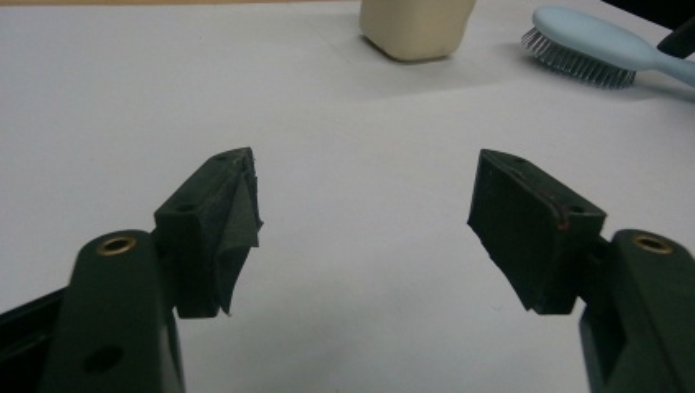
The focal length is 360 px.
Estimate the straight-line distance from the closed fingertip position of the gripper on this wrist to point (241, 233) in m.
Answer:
0.038

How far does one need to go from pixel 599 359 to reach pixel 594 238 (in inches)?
0.94

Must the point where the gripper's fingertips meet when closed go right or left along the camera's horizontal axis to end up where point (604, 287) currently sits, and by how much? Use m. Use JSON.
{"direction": "right", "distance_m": 0.047}

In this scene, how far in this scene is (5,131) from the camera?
19.4 centimetres

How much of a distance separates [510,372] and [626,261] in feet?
0.295

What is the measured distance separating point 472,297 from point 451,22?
246 mm

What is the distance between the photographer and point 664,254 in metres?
0.067

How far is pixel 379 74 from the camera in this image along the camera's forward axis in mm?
301

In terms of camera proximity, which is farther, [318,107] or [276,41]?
[276,41]

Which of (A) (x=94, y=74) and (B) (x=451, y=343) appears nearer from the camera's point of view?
(B) (x=451, y=343)

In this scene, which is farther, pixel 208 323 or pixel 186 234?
pixel 208 323

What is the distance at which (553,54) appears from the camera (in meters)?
0.350

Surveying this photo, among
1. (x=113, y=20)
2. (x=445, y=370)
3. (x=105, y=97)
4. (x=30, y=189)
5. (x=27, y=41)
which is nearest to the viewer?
(x=445, y=370)

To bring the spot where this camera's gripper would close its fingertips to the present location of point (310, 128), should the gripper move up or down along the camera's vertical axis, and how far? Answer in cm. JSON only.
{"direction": "up", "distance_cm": 4.0}

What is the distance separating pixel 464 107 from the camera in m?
0.280

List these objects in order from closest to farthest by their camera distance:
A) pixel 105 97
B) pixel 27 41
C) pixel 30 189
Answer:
pixel 30 189 < pixel 105 97 < pixel 27 41

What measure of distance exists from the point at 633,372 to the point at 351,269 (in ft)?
0.368

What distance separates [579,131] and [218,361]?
0.957 feet

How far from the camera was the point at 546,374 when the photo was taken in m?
0.137

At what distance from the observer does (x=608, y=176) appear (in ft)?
0.777

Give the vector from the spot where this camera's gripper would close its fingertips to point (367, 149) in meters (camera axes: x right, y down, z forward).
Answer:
(0.008, -0.025, 0.116)

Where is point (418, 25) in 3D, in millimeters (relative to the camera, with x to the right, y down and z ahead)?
(58, -141, 292)

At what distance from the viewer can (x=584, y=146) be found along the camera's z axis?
10.23 inches

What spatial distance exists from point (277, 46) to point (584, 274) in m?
0.305

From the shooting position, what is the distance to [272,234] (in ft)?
0.549

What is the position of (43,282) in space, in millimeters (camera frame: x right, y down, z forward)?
(-118, 33, 137)

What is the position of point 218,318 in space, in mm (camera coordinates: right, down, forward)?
(-50, 47, 136)
